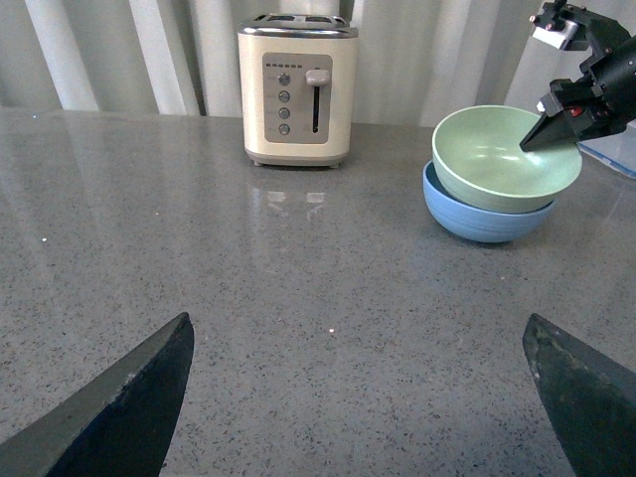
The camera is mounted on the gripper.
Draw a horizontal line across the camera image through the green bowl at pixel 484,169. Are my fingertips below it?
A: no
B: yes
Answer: B
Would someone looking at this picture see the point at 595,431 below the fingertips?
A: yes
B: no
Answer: A
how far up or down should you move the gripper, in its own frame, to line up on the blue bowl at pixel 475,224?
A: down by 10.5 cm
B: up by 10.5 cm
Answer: A
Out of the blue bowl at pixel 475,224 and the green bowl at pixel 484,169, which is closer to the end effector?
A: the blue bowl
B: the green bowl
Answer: A
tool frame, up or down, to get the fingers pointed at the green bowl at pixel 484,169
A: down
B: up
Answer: A
